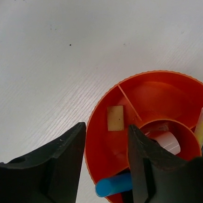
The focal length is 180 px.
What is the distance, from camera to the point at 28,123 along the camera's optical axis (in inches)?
11.45

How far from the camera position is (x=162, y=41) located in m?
0.262

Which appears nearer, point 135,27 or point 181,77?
point 181,77

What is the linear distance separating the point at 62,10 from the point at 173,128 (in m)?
0.237

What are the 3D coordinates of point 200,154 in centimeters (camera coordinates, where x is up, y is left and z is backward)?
(-4.5, -8.4, -14.9)

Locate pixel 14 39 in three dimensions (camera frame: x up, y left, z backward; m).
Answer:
(0.097, 0.135, -0.294)

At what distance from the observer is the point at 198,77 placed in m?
0.253

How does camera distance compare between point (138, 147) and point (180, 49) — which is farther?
point (180, 49)

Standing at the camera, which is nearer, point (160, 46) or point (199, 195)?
point (199, 195)

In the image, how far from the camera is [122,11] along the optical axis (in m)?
0.270

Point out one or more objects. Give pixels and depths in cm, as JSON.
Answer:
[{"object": "tan eraser", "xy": [115, 118], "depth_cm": 23.5}]

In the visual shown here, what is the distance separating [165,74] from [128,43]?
10.9 centimetres

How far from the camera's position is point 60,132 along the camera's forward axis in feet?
0.931

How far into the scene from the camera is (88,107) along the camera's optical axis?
0.910 feet

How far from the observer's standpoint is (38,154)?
84 millimetres

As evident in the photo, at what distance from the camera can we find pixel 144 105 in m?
0.250

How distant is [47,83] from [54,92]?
0.059 feet

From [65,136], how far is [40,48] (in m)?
0.216
